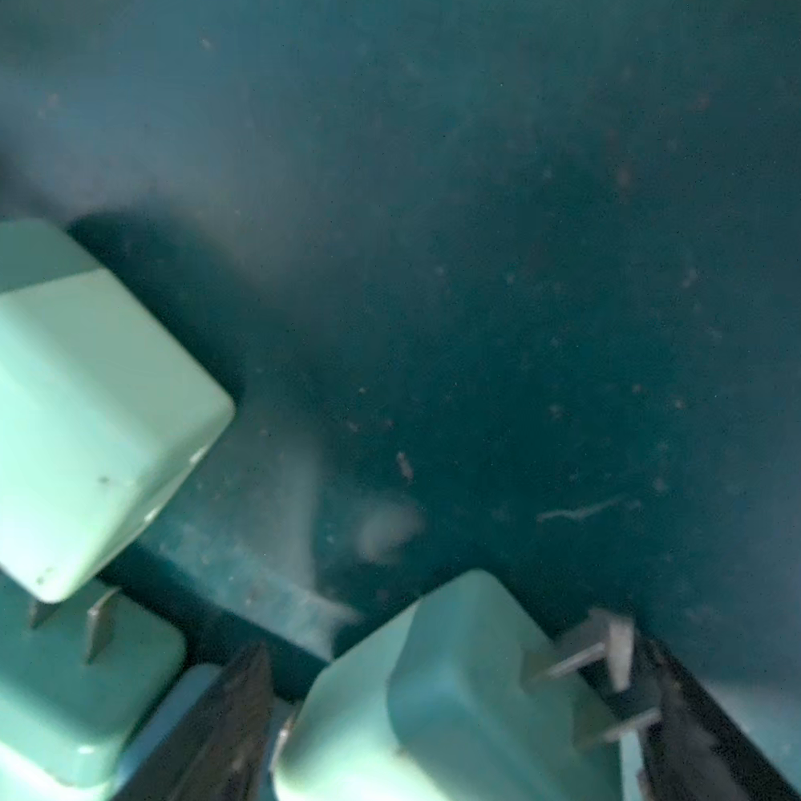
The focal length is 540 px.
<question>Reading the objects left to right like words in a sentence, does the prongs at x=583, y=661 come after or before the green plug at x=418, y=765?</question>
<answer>after</answer>
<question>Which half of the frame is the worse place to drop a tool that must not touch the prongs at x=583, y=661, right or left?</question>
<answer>right</answer>
